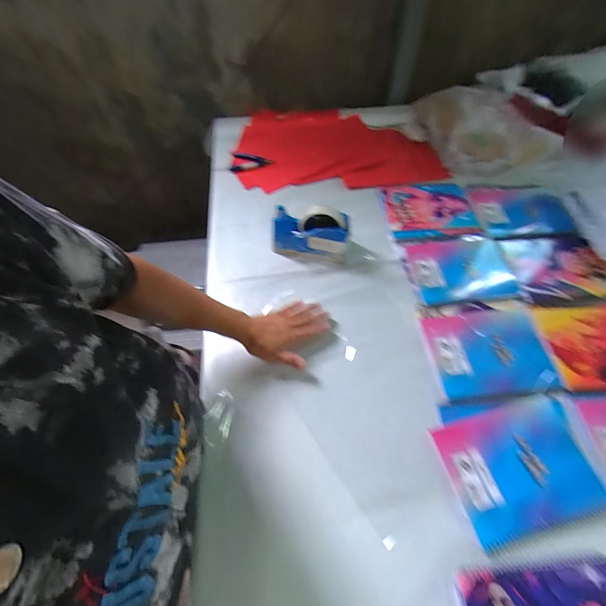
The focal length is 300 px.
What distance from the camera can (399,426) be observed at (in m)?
0.453

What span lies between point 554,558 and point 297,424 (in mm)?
361

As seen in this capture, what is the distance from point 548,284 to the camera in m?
0.582

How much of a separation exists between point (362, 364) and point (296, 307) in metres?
0.153

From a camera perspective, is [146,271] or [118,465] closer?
[118,465]

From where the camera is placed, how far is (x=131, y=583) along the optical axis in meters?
0.186

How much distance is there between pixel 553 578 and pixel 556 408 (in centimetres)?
21.6

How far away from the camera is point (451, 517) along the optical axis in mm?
395

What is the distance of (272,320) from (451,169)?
622 millimetres

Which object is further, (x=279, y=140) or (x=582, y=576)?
(x=279, y=140)

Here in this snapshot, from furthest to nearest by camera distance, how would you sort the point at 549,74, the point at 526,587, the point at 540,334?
the point at 549,74 → the point at 540,334 → the point at 526,587

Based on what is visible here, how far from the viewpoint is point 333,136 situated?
0.879 metres

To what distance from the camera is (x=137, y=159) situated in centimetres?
109.4

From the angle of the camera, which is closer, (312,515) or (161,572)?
(161,572)

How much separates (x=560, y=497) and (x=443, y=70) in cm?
123.9

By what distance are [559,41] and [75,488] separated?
4.808 feet

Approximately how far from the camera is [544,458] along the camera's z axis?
426 millimetres

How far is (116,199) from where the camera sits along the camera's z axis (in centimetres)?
121.1

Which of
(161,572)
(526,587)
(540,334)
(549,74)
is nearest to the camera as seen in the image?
(161,572)

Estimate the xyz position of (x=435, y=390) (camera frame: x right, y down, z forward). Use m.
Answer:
(0.215, 0.142, 0.482)

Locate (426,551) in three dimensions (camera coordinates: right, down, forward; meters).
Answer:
(0.157, 0.315, 0.379)

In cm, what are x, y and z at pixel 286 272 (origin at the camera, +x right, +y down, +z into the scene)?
(-3.4, -6.4, 61.8)

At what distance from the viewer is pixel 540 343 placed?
51.9 cm
